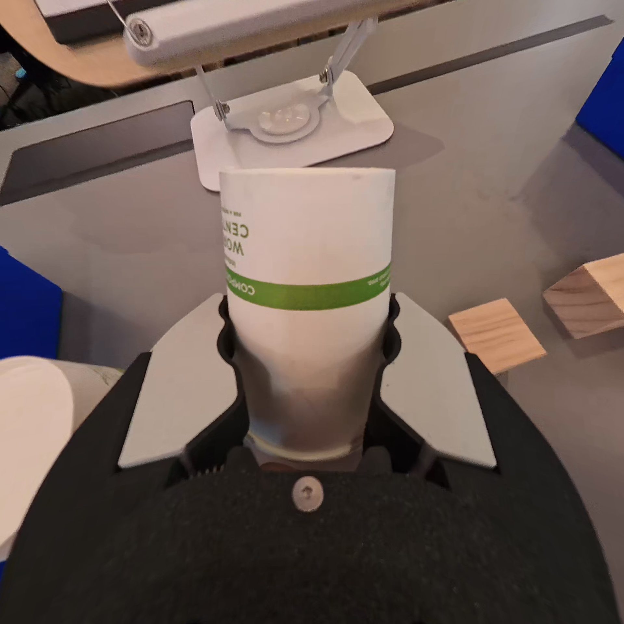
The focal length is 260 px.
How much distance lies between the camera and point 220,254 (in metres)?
0.25

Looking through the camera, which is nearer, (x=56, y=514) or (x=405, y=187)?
(x=56, y=514)

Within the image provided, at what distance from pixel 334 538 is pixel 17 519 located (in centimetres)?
9.5

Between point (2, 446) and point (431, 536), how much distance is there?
12.6 cm

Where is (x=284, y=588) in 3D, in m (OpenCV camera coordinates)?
(-0.004, 0.041, 0.039)

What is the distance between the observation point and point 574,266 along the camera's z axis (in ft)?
0.68

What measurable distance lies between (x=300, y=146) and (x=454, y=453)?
327mm

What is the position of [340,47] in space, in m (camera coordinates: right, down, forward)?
(0.029, -0.272, 0.269)

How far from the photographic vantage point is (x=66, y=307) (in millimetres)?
241

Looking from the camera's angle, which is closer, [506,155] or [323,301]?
[323,301]

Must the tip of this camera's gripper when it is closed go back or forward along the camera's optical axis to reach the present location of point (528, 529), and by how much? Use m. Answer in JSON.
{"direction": "back", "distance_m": 0.096}

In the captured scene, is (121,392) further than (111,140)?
No

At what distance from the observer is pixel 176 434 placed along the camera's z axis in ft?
0.21

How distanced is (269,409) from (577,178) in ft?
1.10

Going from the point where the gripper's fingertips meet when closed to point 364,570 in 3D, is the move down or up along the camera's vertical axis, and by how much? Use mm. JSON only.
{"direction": "down", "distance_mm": 49}

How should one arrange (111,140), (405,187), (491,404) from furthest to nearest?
1. (111,140)
2. (405,187)
3. (491,404)

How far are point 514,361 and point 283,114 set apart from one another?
346 mm

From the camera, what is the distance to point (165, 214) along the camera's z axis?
0.28 m

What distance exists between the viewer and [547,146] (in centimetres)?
26.2

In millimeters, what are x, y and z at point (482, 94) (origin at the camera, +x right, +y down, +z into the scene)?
(200, -255, 307)

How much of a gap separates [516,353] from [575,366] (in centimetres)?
6.9

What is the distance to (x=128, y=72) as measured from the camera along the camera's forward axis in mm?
172

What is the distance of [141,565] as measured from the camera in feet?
0.13

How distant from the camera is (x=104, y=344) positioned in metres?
0.22

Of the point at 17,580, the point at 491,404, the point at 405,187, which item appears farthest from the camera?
the point at 405,187

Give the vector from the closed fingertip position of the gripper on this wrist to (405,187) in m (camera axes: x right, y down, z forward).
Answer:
(0.094, -0.114, 0.116)

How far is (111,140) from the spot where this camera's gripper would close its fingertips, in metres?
0.40
